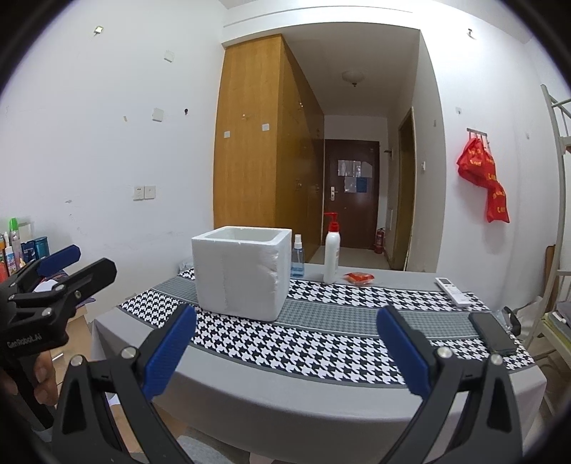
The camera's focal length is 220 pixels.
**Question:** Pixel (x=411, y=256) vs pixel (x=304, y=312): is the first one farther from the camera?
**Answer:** Yep

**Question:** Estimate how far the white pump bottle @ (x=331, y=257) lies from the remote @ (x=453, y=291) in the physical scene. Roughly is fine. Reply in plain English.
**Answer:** It comes to 37 cm.

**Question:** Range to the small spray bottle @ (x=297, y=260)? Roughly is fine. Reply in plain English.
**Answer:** About 65 cm.

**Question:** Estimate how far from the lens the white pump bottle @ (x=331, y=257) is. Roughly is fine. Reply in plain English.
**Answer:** I'd estimate 59 cm.

